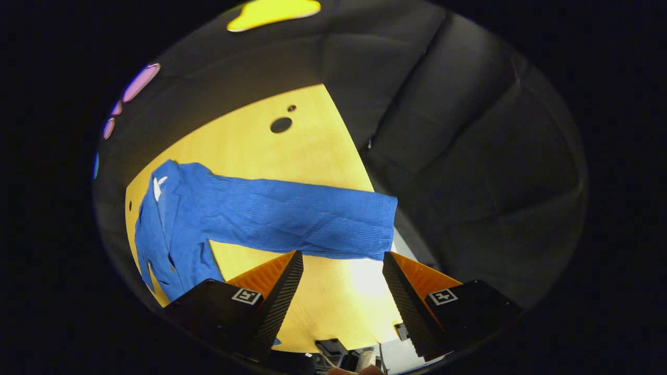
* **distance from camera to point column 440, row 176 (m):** 0.60
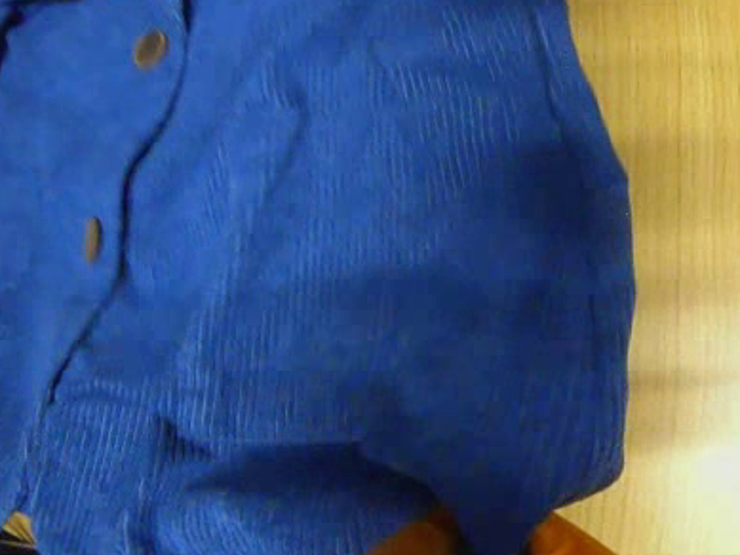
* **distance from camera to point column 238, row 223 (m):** 0.24
